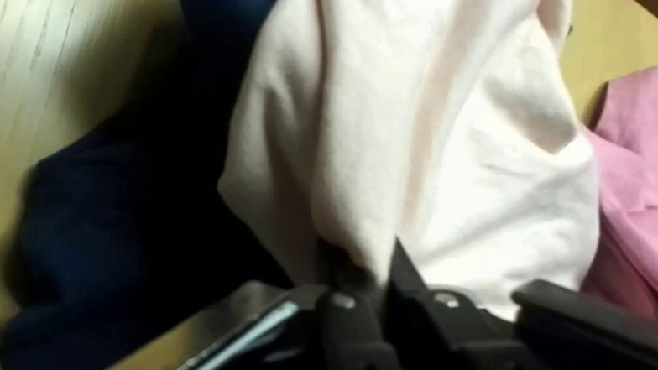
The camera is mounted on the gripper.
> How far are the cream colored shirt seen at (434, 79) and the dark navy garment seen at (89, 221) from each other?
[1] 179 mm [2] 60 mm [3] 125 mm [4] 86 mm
3
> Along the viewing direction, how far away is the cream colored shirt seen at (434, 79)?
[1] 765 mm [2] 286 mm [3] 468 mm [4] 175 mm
4
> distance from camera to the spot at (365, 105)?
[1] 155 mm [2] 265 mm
1
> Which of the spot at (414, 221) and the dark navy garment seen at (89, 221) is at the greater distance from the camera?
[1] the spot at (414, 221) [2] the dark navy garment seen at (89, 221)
2
